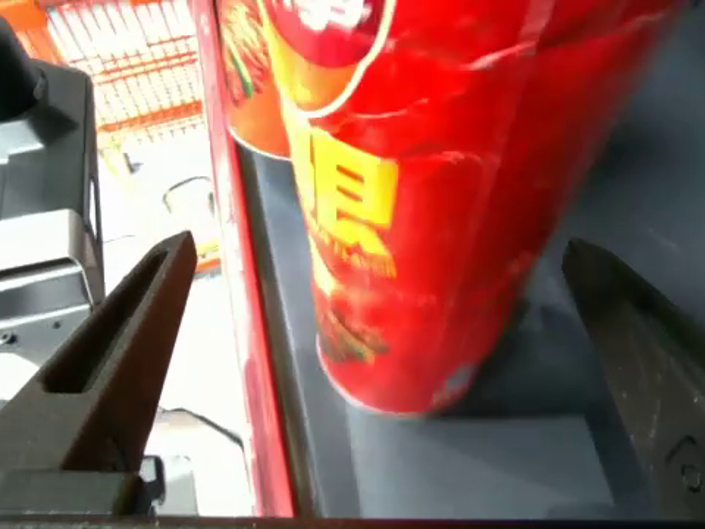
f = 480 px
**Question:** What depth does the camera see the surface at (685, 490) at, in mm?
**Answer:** 80 mm.

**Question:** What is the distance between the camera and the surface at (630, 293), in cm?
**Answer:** 9.7 cm.

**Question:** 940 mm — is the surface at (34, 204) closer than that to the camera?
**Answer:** Yes.

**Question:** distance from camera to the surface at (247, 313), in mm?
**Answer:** 219 mm.

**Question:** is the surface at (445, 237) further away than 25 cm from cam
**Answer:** No.

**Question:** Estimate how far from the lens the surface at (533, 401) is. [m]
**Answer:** 0.198 m.

